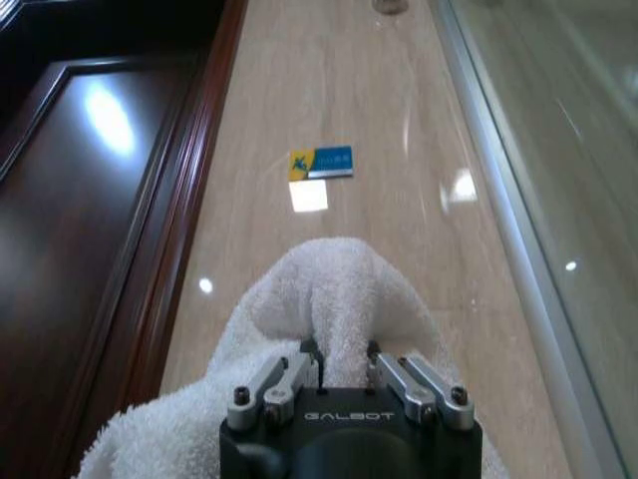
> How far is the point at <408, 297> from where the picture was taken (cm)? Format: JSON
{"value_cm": 21.8}
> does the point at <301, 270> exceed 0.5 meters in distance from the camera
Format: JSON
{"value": false}
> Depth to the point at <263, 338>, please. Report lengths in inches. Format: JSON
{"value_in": 8.9}
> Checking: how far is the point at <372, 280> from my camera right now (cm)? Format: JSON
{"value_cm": 21.2}
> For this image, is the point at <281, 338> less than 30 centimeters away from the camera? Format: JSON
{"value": true}
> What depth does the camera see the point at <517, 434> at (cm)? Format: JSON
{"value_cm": 33.5}
